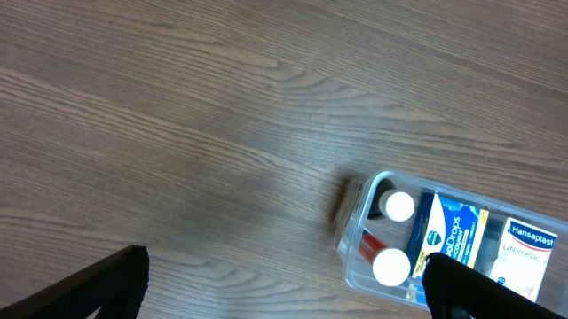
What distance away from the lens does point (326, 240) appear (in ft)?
1.294

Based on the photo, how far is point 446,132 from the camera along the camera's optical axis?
409 mm

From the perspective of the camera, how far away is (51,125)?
0.362 meters

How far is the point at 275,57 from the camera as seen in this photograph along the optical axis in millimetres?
386

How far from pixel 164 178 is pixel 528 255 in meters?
0.483

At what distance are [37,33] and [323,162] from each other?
1.315ft

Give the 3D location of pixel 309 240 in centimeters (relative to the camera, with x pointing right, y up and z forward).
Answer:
(3.3, -10.9, 39.2)

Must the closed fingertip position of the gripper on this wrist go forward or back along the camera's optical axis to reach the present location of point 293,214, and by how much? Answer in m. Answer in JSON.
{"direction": "forward", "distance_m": 0.295}

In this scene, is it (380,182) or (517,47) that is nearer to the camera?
(380,182)

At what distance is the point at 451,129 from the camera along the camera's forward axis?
40.9cm

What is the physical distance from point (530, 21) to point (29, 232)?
2.446ft

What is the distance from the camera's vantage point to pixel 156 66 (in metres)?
0.373

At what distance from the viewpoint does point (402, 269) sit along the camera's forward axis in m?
0.259

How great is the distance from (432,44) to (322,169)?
0.781 ft

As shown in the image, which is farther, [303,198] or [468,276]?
[303,198]

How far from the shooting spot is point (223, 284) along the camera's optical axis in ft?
1.255

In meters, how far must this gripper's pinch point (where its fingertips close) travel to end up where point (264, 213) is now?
0.295

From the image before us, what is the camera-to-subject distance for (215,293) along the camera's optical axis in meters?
0.382

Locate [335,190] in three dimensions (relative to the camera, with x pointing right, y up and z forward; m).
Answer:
(0.068, -0.042, 0.395)

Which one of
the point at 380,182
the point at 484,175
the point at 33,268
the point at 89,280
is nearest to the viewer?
the point at 89,280

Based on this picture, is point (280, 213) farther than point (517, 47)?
No

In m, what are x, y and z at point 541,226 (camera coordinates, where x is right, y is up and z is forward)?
(0.374, -0.097, 0.416)

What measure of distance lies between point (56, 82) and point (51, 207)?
0.523ft

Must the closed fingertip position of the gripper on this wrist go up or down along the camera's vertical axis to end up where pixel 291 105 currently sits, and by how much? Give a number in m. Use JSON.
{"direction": "up", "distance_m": 0.108}

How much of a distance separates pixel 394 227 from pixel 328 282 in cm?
11.9

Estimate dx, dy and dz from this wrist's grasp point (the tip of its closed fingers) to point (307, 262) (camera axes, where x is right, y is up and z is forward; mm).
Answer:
(31, -106, 297)

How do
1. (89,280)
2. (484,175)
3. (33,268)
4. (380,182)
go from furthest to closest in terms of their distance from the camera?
(484,175), (33,268), (380,182), (89,280)
